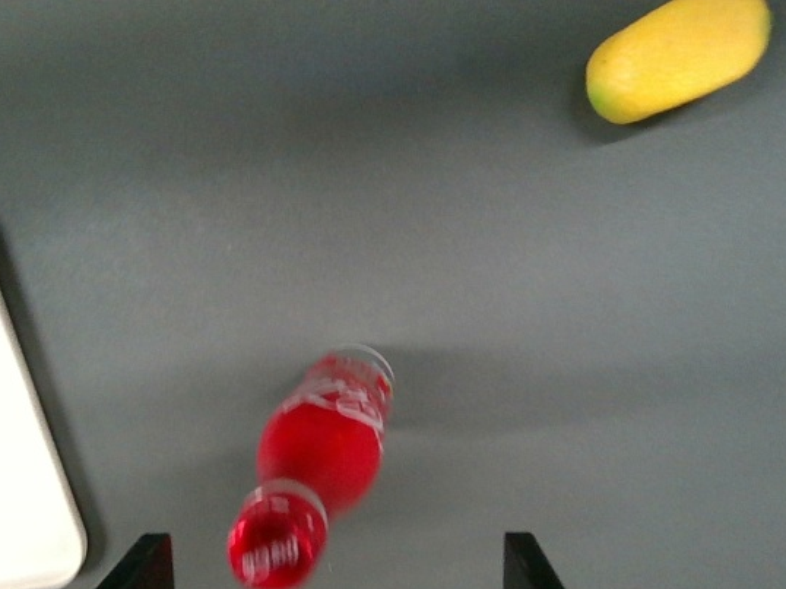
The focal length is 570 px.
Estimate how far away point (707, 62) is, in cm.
24.6
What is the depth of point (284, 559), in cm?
15.6
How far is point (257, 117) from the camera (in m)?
0.309
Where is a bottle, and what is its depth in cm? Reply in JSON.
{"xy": [320, 450], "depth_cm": 20.4}
